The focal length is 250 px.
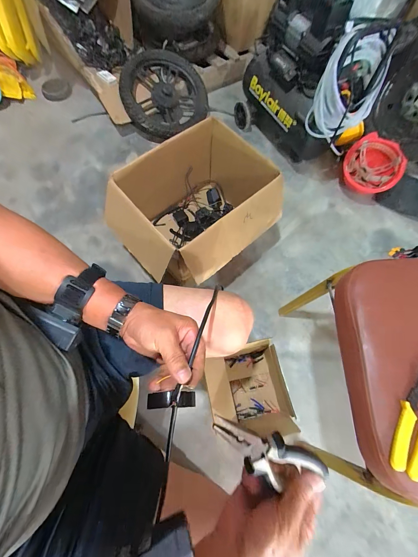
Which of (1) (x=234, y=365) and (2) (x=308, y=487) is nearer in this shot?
(2) (x=308, y=487)

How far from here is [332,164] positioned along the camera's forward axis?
1.04m

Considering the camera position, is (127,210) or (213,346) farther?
(127,210)

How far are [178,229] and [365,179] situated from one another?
30.85 inches

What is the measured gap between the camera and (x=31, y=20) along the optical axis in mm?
1036

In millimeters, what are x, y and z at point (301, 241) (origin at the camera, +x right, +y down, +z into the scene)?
(344, -137, 933)

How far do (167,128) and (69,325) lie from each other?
3.753 ft

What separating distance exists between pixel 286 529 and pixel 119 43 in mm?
1712

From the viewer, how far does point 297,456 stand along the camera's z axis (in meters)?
0.25

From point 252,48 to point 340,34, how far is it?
581 mm

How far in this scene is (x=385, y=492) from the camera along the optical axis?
0.44 metres

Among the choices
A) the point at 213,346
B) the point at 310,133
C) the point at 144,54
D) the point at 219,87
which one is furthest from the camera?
the point at 219,87

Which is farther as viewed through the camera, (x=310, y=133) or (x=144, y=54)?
(x=144, y=54)

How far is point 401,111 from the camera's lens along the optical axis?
1.06m

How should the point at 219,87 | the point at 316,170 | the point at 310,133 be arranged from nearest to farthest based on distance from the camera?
the point at 310,133 < the point at 316,170 < the point at 219,87

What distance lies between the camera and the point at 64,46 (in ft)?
3.58

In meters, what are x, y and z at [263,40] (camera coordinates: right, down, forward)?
(0.222, -0.963, 1.022)

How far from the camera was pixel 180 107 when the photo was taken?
3.847 ft

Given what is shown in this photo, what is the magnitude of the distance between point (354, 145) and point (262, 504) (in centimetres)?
121.5

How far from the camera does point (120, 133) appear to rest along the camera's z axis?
1144 millimetres

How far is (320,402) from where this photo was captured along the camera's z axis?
2.611 ft

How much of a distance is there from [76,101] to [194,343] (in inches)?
57.20

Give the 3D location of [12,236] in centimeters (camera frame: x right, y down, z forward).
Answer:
(-22.1, -4.7, 28.5)
